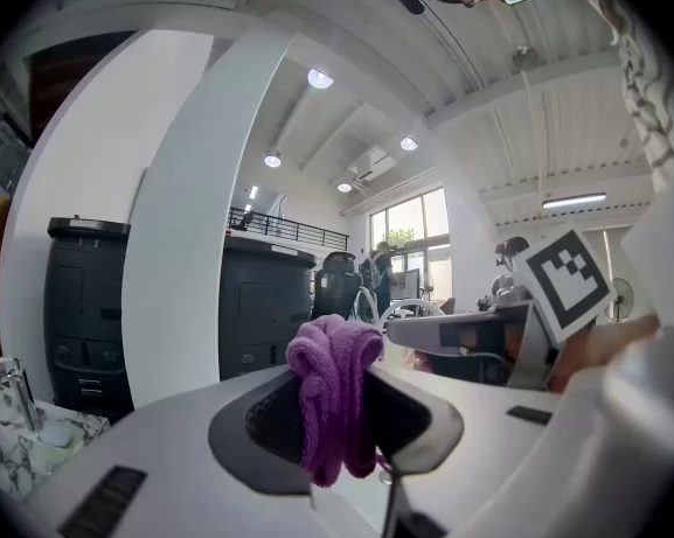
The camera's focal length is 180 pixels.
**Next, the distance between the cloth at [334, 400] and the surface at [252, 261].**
About 0.7 m

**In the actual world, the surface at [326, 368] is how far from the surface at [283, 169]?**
About 6.7 m

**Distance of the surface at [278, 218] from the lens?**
About 5.7 m

